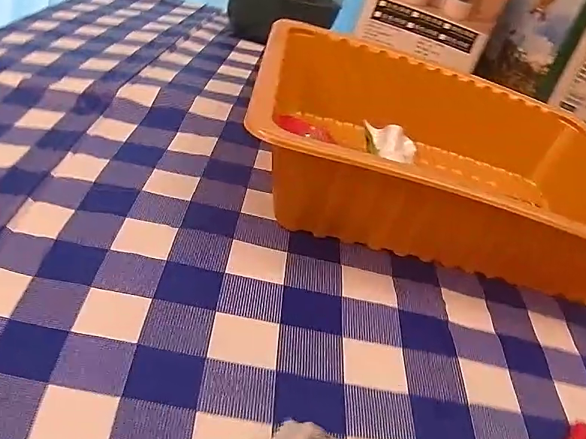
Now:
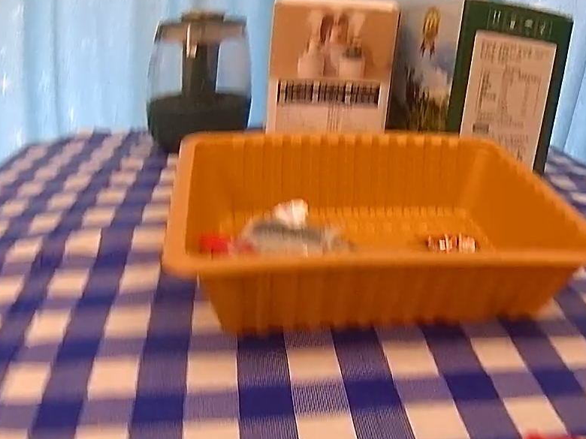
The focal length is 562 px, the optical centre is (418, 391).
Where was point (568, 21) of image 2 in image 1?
out of view
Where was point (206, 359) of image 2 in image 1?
[252, 248]
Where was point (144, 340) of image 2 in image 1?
[186, 209]
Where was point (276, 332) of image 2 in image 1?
[332, 243]
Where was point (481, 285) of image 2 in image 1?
[556, 257]
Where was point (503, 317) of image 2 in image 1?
[561, 297]
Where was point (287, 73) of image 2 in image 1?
out of view
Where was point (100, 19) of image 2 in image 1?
out of view
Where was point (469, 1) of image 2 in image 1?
out of view
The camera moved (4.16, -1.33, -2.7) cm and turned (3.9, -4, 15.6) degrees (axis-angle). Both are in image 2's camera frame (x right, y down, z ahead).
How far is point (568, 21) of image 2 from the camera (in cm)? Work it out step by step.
Same point in image 1: out of view, so can't triangulate
Depth by eye ≈ 47.2 cm
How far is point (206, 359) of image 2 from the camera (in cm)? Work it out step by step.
Same point in image 1: (252, 248)
Lens distortion: too large to triangulate
Depth by eye ≈ 29.8 cm
